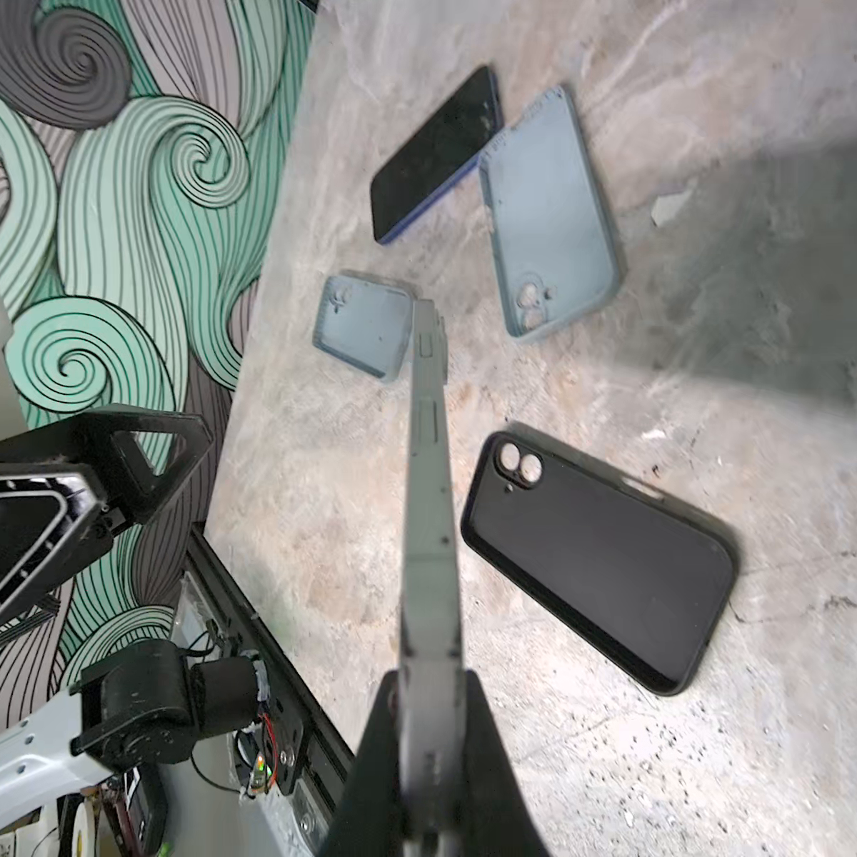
Query: Is the black phone case at 630,573 less than 200 millimetres in width? True or false?
Result: True.
Query: In the image, should the black phone case at 630,573 move up or down to reach the light blue case at 559,278?
Result: up
Query: Without touching the camera, which way should the light blue case at 559,278 be moved sideways so that it's centred horizontally in the frame?
Result: left
Query: Left or right: in which direction does the black phone case at 630,573 need to move to be horizontally centred, with the camera kept still?
Result: left
